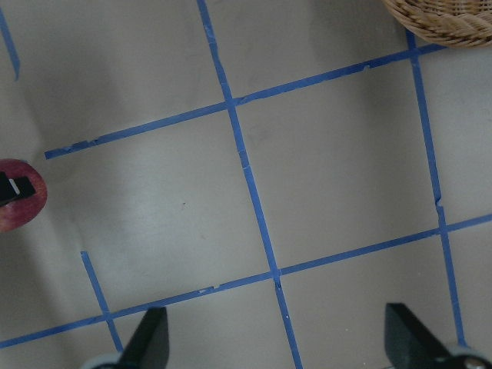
Would turning the camera left swing it away from or toward the basket near (457, 23)?
away from
If only the right half of the picture were blacked out, would the red apple near (19, 211) be mostly blacked out too?
no
